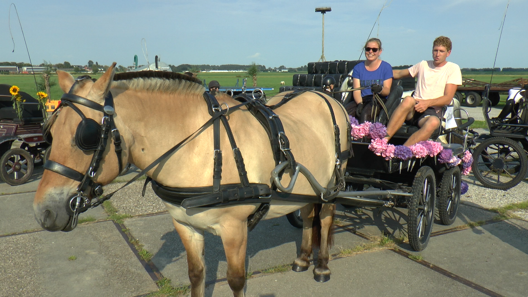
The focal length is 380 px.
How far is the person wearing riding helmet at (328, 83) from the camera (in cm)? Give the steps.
Edges: (328, 75), (328, 91)
True size ≈ 19.2 cm
Size in pixels = 91 − 75 = 16 px
Distance from the camera = focal length × true size ÷ size in pixels = 380 × 19.2 ÷ 16 = 456.0 cm
